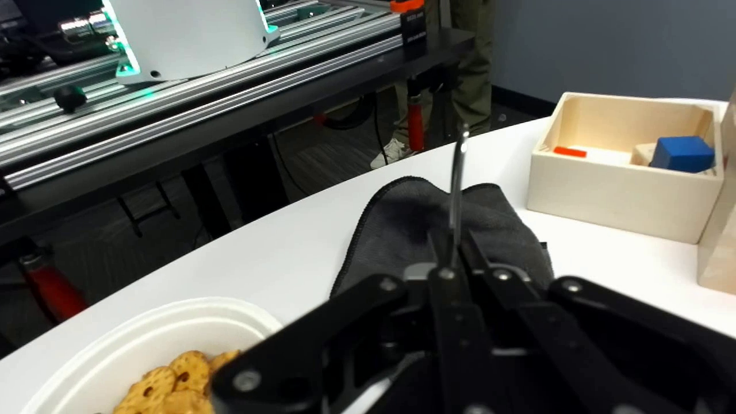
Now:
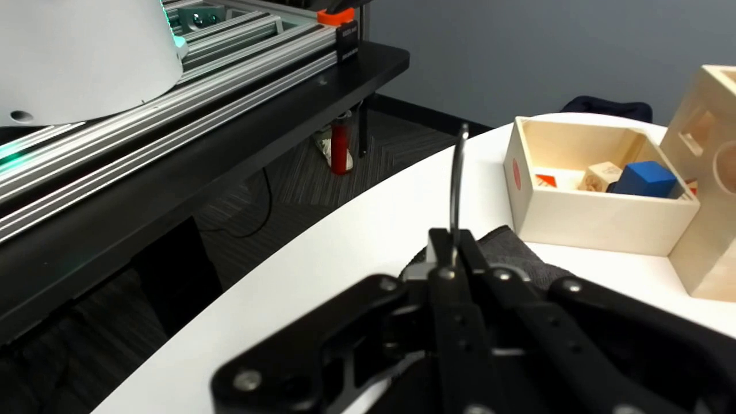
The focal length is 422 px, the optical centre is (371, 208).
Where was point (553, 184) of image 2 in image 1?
[581, 157]
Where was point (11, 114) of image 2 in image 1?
[151, 72]
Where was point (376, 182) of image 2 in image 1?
hidden
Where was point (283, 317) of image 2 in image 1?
[298, 235]
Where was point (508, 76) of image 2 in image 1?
[695, 76]
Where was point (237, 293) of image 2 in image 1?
[276, 215]
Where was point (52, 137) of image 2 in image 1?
[168, 86]
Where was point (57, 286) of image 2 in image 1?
[143, 172]
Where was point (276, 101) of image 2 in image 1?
[336, 74]
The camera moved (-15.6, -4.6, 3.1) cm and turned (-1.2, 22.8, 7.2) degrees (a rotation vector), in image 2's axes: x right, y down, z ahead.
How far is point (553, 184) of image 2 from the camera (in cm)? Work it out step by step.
Match in image 1: (581, 157)
Lens distortion: small
Without the rotation = (581, 157) rotated by (1.2, -22.8, -7.2) degrees = (391, 140)
Shift in x = 391 - 553 = -162 px
Pixels from centre = 391 - 371 = 20 px
Depth = (focal length * move right - pixels from centre * move ahead) / shift = (422 * (-15.6) - 20 * 3.1) / (-162) = (-6583.2 - 62) / (-162) = -6645.2 / (-162) = 41.0 cm
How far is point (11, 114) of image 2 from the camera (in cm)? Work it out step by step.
Match in image 1: (151, 72)
Lens distortion: small
Without the rotation = (151, 72) rotated by (1.2, -22.8, -7.2) degrees = (-168, 59)
Shift in x = -168 - 11 = -179 px
Pixels from centre = -168 - 371 = -539 px
Depth = (focal length * move right - pixels from centre * move ahead) / shift = (422 * (-15.6) - (-539) * 3.1) / (-179) = (-6583.2 - (-1670.9)) / (-179) = -4912.3 / (-179) = 27.4 cm
